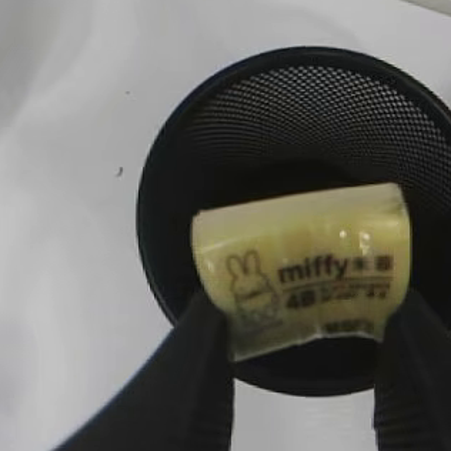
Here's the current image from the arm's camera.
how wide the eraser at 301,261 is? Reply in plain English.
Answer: Edge to edge, the eraser at 301,261 spans 0.032 m.
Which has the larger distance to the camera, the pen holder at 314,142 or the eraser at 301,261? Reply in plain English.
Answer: Of the pen holder at 314,142 and the eraser at 301,261, the one sitting further away is the pen holder.
